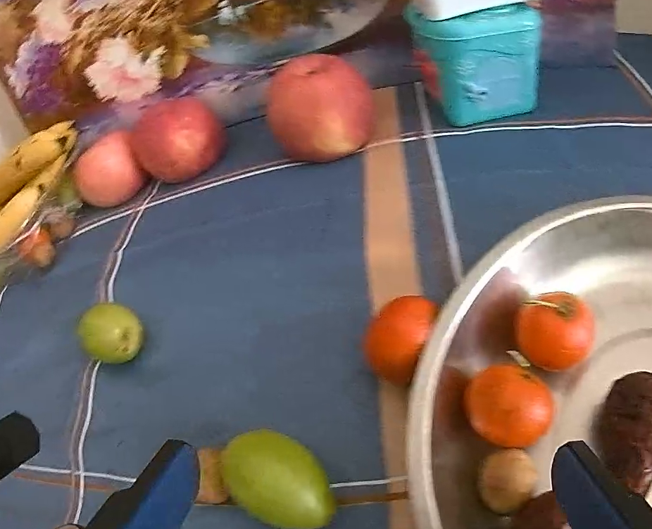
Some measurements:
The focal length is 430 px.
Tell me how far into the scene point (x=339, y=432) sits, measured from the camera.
roughly 18.4 centimeters

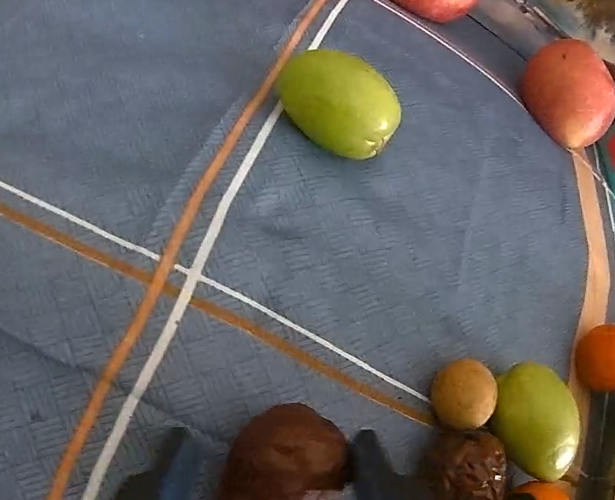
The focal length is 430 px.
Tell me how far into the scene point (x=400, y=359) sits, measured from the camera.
roughly 14.9 centimeters

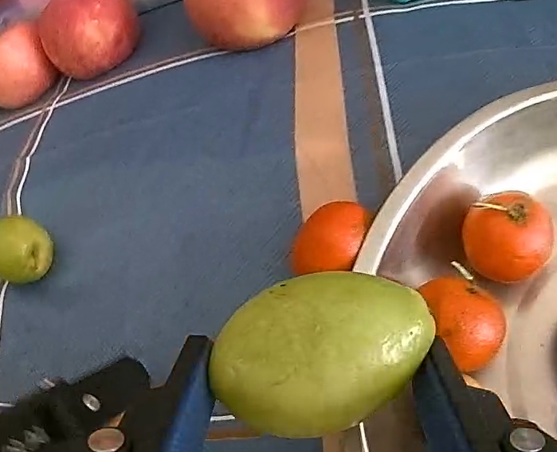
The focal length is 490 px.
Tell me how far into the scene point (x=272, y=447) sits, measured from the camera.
roughly 17.6 centimeters

